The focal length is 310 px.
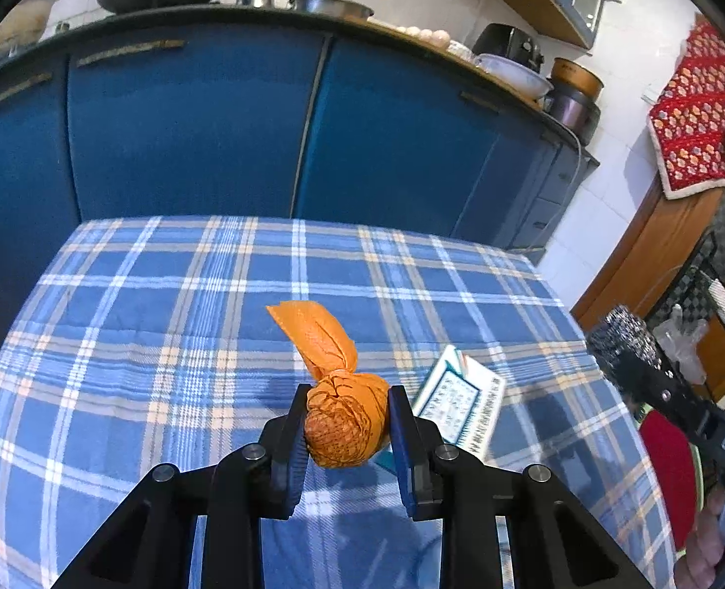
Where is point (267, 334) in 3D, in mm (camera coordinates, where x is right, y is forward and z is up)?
(-61, 189, -25)

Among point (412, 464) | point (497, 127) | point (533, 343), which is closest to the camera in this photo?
point (412, 464)

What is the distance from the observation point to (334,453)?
9.1cm

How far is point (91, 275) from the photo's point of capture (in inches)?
7.08

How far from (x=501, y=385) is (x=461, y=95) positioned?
1.895ft

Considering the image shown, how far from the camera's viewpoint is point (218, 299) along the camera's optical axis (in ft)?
0.66

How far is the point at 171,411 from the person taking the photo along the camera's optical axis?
133mm

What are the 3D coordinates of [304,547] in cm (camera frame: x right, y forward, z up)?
(-2.5, 10.2, -11.4)

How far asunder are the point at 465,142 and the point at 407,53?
0.870 ft

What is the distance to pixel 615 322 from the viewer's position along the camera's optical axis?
0.429ft

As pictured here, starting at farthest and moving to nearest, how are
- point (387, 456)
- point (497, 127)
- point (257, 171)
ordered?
point (497, 127) > point (257, 171) > point (387, 456)

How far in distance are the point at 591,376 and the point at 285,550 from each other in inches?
11.94

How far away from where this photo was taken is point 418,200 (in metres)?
0.67

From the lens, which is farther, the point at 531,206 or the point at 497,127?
the point at 531,206

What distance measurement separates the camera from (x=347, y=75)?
0.39 metres

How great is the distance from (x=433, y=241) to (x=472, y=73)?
0.44 m

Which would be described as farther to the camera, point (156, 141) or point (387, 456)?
point (156, 141)

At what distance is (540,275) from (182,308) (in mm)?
406

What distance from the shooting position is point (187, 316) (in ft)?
0.60

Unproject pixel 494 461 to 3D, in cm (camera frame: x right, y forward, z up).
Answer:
(8.2, 15.6, -10.1)

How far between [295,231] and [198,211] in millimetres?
259

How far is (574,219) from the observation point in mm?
1117

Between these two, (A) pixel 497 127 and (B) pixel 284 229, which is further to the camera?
(A) pixel 497 127
